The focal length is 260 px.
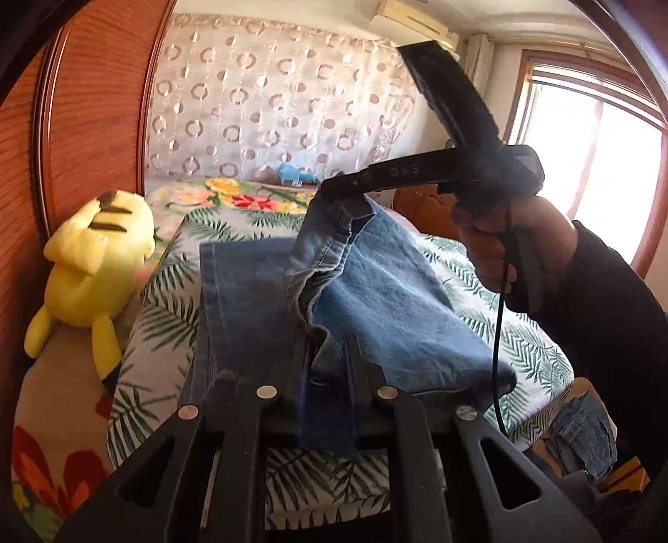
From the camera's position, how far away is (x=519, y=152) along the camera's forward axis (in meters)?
0.103

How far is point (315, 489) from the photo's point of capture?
135 millimetres

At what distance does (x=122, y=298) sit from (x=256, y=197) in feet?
3.055

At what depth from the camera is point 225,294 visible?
0.743 ft

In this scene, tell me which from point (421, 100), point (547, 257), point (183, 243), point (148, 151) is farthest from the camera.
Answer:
point (421, 100)

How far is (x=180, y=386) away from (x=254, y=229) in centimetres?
28.7

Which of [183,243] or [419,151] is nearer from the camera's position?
[183,243]

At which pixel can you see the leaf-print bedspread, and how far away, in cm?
(159, 318), 21.5 cm

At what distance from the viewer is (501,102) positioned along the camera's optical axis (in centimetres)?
138.8

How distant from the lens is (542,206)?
0.122m

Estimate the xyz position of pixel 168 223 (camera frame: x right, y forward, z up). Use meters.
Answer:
(-0.532, 0.736, 0.195)

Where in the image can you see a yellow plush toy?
(100, 259)

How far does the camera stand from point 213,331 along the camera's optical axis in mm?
201

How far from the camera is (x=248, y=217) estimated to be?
0.430 meters

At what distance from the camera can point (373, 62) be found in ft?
5.018

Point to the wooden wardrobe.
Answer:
[92, 125]

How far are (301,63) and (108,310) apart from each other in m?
2.043

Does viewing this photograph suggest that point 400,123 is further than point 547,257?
Yes

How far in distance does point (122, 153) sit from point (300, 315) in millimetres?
1103

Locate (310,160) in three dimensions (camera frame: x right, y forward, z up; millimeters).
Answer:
(-140, 1978, 1002)
